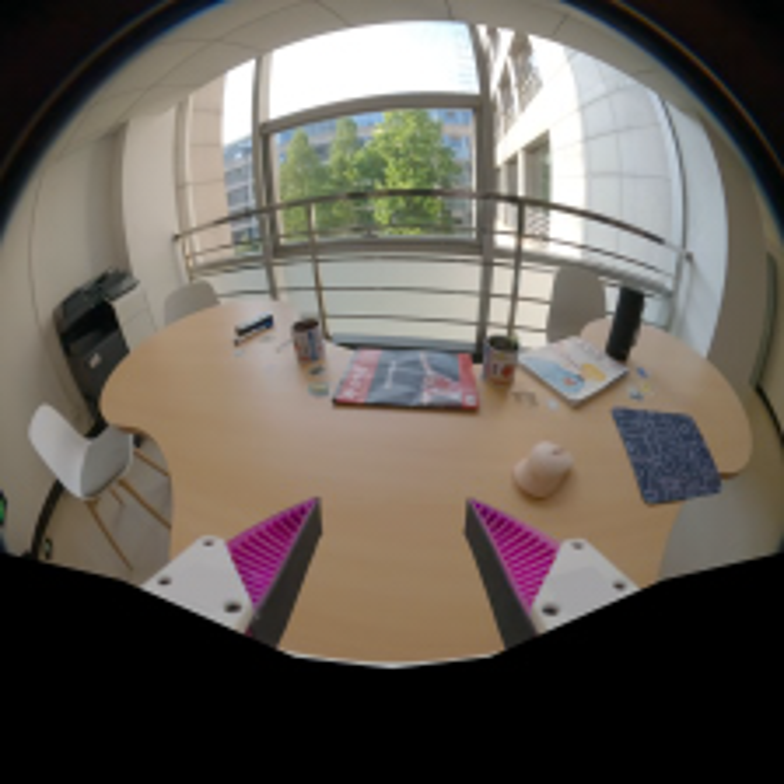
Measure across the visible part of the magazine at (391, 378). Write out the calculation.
Actual span: about 27.8 cm
Edge pixels: (345, 376), (474, 382)
Span in the image = sqrt((474 - 345)^2 + (382 - 376)^2) = 129 px
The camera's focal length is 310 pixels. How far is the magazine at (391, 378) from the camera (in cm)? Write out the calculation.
Distance from the camera = focal length * actual span / span in the image = 310 * 27.8 / 129 = 66.8 cm
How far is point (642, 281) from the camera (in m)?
1.50
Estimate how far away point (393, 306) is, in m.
2.04
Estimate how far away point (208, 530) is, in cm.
36.8
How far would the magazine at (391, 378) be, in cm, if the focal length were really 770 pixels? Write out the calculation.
Distance from the camera = focal length * actual span / span in the image = 770 * 27.8 / 129 = 165.9 cm
